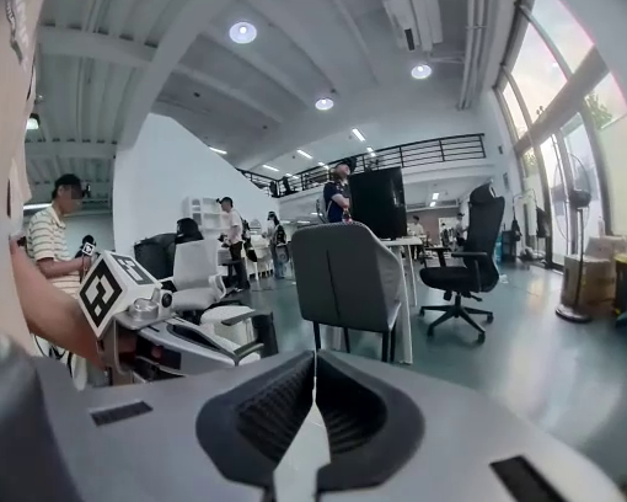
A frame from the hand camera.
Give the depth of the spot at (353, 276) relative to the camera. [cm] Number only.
62.5
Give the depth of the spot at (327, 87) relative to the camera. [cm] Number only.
480.0
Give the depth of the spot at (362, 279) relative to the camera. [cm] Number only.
61.5
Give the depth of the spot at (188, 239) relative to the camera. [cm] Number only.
166.1
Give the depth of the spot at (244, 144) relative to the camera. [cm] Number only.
719.9
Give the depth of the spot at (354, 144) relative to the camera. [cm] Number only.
599.9
